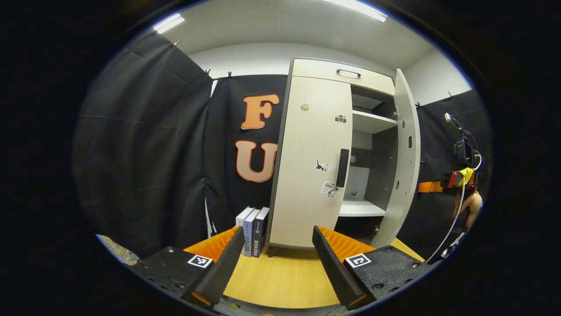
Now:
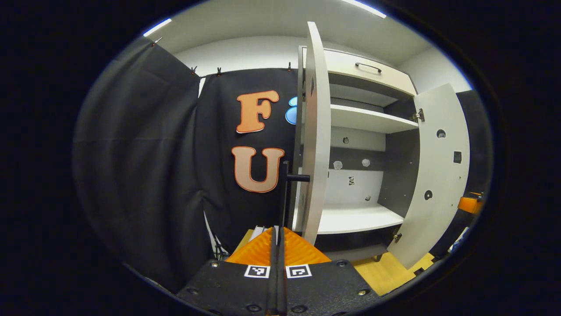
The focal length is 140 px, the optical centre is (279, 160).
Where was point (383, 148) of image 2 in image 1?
[370, 147]
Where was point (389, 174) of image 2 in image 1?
[374, 170]
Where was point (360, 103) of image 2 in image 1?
hidden
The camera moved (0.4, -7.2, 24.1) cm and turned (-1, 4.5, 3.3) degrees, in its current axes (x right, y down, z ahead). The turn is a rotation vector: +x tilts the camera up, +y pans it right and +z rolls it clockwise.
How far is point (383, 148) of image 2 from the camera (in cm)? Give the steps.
In image 1: (370, 147)
Lens distortion: too large to triangulate
Depth ≈ 59.2 cm
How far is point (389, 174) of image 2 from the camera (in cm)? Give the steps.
In image 1: (374, 170)
Lens distortion: too large to triangulate
Depth ≈ 50.0 cm
